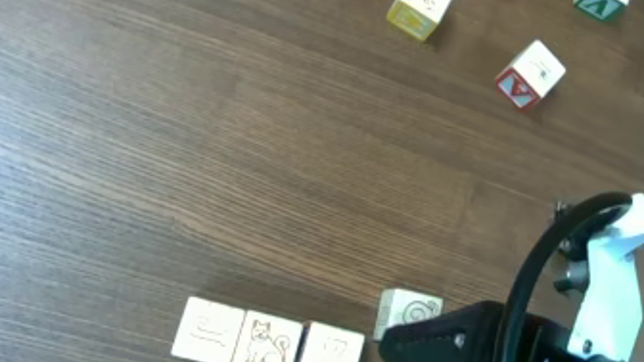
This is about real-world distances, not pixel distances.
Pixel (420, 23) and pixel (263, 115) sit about 5 in from each other.
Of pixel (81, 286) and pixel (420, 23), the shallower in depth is pixel (81, 286).
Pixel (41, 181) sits 14 in from the camera.
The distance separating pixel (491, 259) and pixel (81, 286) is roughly 9 in.
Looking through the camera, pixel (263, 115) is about 15 in away.
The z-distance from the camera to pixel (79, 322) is 13 in.
